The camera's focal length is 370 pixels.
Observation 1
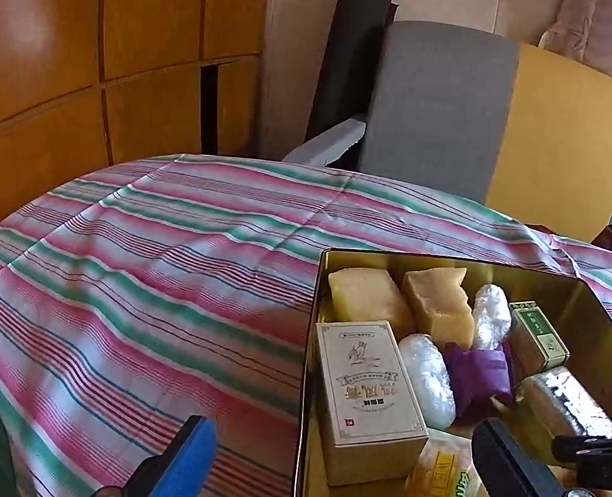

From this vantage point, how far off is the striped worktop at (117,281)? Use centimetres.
35.3 cm or so.

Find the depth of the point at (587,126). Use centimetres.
76.3 cm, roughly.

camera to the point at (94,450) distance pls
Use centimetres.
19.8 cm or so.

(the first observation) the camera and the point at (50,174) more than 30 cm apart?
Yes

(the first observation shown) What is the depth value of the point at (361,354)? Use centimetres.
Approximately 21.9 cm.

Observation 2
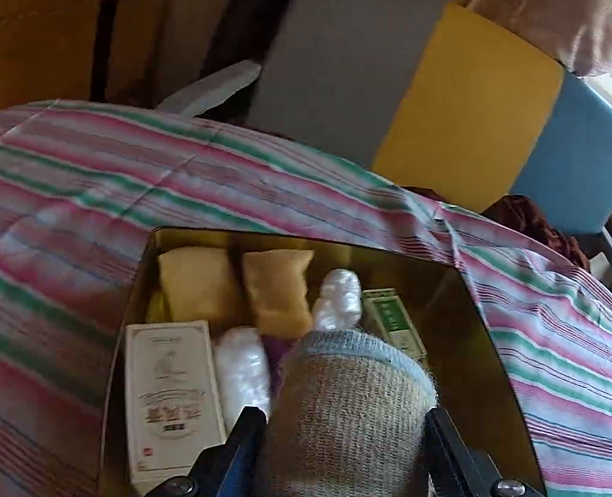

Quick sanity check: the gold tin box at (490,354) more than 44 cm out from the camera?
No

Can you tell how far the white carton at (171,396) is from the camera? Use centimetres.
About 17.7 cm from the camera.

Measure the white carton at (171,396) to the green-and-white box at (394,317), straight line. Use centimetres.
I get 18.8 cm.

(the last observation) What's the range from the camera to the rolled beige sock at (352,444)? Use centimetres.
The rolled beige sock at (352,444) sits about 9.0 cm away.

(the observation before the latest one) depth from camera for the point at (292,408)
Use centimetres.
That's 24.3 cm.

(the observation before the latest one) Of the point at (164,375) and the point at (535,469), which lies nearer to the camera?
The point at (535,469) is closest.

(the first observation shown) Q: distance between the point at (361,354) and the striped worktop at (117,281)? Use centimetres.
27.1 cm

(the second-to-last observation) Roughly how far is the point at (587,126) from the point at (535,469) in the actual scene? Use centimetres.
It's about 106.9 cm.

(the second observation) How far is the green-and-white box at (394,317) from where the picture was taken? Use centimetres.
Looks like 29.4 cm.

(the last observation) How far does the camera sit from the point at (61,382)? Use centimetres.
Estimated at 21.0 cm.

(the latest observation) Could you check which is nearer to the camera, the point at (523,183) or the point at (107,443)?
The point at (107,443) is closer to the camera.

